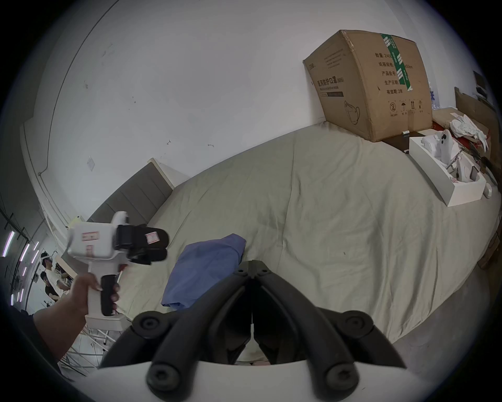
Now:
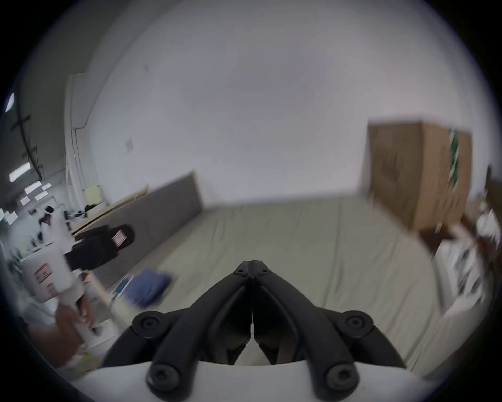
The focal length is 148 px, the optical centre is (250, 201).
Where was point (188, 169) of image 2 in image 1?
[147, 161]
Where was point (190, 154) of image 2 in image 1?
[145, 145]
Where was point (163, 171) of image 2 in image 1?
[126, 173]
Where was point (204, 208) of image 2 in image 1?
[174, 188]
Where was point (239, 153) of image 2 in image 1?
[186, 126]
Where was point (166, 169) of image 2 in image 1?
[129, 169]
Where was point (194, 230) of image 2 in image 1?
[166, 211]
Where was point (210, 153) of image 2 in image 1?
[161, 137]
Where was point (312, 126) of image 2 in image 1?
[245, 77]
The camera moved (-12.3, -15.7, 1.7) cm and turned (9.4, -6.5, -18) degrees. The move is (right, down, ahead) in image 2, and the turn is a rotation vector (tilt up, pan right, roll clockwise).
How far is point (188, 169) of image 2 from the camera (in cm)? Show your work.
In image 1: (147, 161)
Lens distortion: too large to triangulate
Estimated depth ≈ 138.1 cm
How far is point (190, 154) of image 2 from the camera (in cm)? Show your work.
In image 1: (145, 145)
Lens distortion: too large to triangulate
Estimated depth ≈ 131.0 cm
